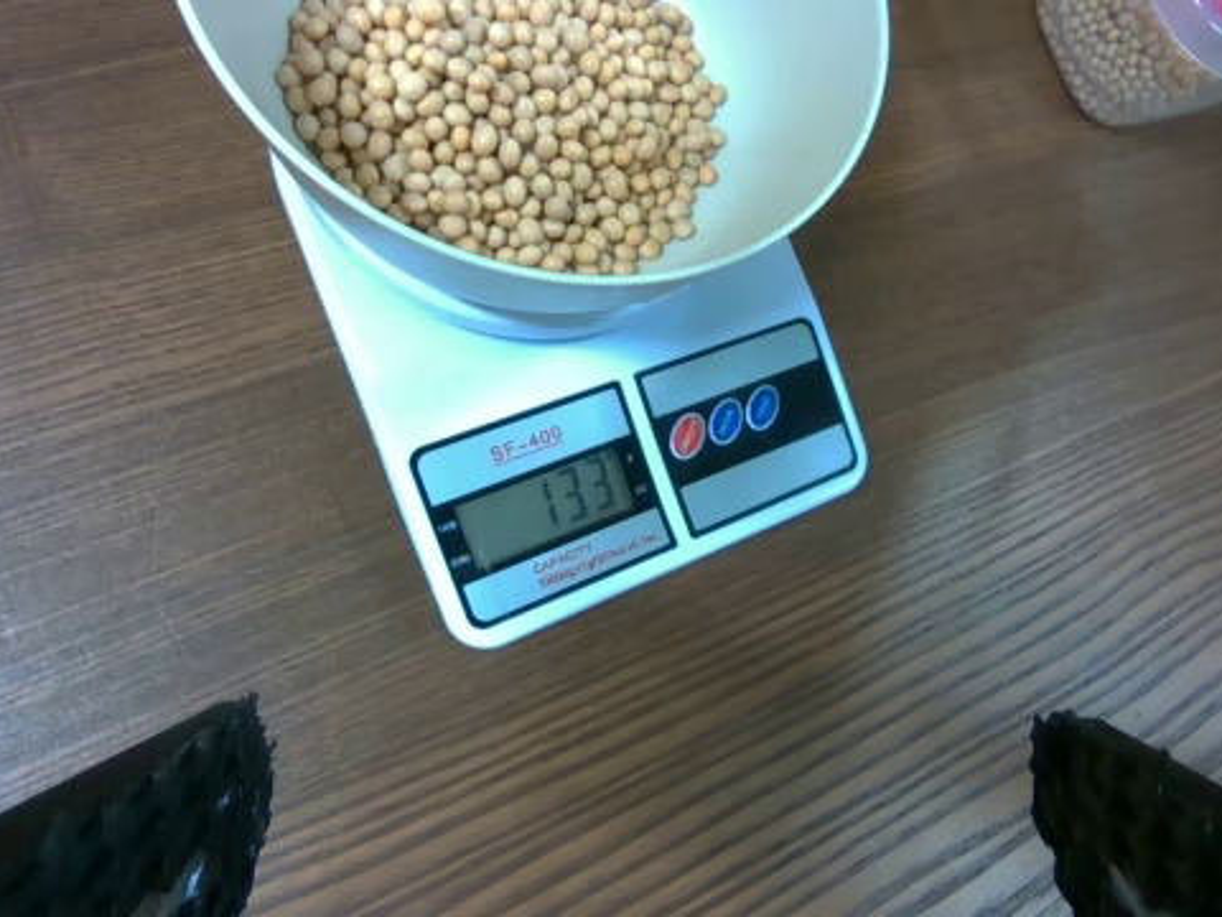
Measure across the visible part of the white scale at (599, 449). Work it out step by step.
Real span ≈ 14.9 cm
Opposite edges: (366, 413), (790, 252)
Span in the image = √((790 − 366)² + (413 − 252)²) = 454 px
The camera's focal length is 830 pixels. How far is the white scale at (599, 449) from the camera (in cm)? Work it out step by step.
Distance from the camera = focal length × real span ÷ span in the image = 830 × 14.9 ÷ 454 = 27.2 cm
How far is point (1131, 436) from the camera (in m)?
0.349
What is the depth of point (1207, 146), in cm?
39.7
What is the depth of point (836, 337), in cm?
31.3
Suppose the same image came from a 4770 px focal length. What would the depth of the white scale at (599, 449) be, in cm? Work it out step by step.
Distance from the camera = focal length × real span ÷ span in the image = 4770 × 14.9 ÷ 454 = 156.5 cm
